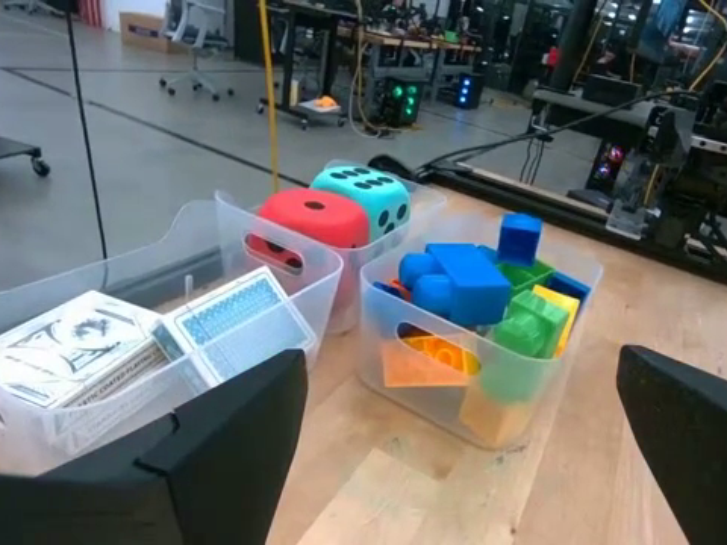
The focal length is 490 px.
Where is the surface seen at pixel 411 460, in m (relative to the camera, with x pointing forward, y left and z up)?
(0.295, -0.030, -0.115)

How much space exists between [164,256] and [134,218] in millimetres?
2204

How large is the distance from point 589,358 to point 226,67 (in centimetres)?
580.4

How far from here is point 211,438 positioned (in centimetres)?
7.0

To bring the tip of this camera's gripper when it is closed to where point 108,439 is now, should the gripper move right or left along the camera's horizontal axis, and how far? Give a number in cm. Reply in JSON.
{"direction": "left", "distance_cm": 14.1}

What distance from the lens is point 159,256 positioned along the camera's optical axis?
1.231ft

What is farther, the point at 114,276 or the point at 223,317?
the point at 114,276

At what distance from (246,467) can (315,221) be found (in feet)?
1.01

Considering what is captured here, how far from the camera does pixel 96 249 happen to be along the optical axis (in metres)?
2.10

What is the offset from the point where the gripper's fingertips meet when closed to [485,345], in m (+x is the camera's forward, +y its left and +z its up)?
(0.168, -0.049, -0.022)

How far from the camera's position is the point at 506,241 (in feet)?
1.21

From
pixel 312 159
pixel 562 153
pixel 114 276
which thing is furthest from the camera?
pixel 562 153

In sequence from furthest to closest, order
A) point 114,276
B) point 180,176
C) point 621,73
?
point 180,176 → point 621,73 → point 114,276

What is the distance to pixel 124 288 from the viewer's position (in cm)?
35.9

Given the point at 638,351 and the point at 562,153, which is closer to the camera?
the point at 638,351

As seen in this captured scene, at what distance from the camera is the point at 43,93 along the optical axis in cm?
394.6

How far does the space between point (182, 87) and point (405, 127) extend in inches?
84.75

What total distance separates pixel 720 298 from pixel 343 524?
0.57 m

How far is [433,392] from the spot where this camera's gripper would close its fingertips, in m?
0.22

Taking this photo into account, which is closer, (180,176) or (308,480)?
(308,480)

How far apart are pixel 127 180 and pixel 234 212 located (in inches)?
105.26

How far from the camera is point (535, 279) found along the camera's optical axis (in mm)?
365

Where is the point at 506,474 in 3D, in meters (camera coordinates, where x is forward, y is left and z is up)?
(0.295, -0.089, -0.126)

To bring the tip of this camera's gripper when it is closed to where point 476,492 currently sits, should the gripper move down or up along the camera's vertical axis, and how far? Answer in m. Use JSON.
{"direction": "down", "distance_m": 0.110}

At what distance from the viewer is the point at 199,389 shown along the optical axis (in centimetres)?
27.9

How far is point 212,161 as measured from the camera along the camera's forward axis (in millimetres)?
3235

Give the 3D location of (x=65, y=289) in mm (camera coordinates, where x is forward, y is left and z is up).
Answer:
(328, 186, -11)
